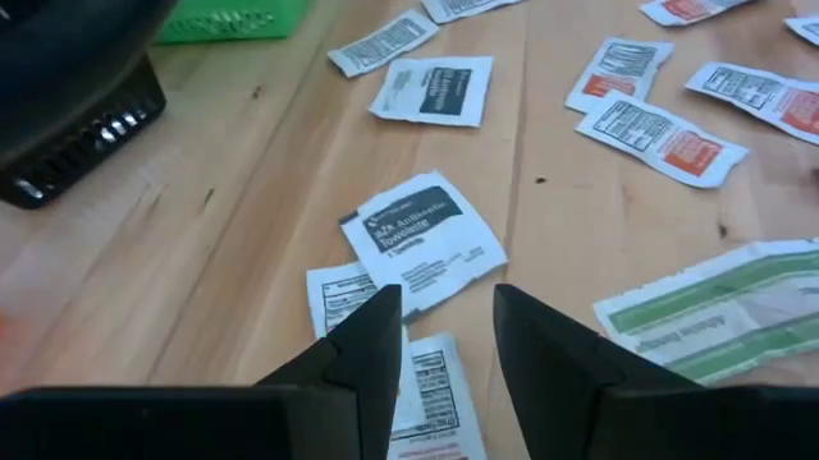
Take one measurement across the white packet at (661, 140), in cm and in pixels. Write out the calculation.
True size ≈ 6.0 cm
Endpoints: (594, 108), (727, 171)
Size in pixels = √((727 - 594)² + (171 - 108)²) = 147 px
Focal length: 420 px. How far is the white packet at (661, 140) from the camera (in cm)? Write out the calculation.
Distance from the camera = focal length × true size / size in pixels = 420 × 6.0 / 147 = 17.1 cm
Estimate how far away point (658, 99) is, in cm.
19.1
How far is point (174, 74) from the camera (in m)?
0.261
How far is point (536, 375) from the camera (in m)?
0.078
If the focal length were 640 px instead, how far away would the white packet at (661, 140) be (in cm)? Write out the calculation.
Distance from the camera = focal length × true size / size in pixels = 640 × 6.0 / 147 = 26.1 cm
